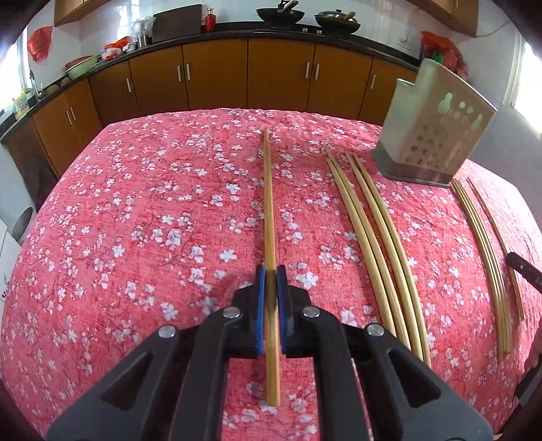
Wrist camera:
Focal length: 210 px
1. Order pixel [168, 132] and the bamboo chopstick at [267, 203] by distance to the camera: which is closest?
the bamboo chopstick at [267, 203]
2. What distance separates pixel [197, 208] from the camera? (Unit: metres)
about 0.163 metres
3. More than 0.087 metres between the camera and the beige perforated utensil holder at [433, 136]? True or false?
true
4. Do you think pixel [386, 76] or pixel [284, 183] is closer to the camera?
pixel [284, 183]
